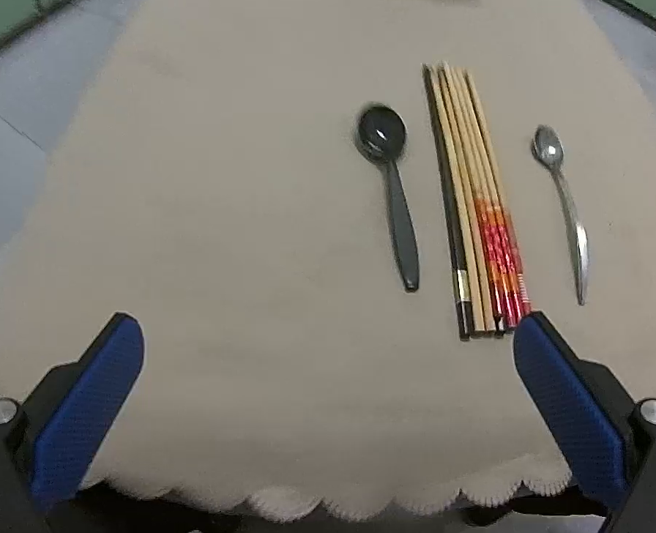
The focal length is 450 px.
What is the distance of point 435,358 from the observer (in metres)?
0.232

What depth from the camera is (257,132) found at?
29.7cm

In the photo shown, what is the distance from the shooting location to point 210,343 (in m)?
0.224

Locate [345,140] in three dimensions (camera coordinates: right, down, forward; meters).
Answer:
(0.012, -0.086, 0.300)

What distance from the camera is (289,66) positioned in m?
0.334

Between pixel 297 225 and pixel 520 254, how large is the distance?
0.463 feet

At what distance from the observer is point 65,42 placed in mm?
1091

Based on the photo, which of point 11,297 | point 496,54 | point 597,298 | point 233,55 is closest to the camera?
point 11,297

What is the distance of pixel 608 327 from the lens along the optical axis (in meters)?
0.248

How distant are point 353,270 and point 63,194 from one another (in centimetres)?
19.2

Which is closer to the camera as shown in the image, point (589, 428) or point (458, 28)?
point (589, 428)

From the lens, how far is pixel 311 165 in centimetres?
28.7

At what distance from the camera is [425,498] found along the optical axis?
0.654 ft

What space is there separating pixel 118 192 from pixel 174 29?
7.41 inches

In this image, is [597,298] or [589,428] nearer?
[589,428]

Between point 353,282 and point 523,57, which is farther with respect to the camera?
point 523,57

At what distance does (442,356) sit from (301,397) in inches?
3.03

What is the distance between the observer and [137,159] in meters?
0.275

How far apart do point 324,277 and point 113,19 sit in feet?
4.543

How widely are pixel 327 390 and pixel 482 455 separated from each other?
3.44 inches

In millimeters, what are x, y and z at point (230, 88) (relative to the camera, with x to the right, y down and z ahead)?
(-74, -132, 316)

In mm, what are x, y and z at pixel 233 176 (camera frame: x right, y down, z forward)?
(-60, -56, 276)

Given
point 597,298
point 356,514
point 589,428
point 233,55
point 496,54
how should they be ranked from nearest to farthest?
point 589,428 < point 356,514 < point 597,298 < point 233,55 < point 496,54
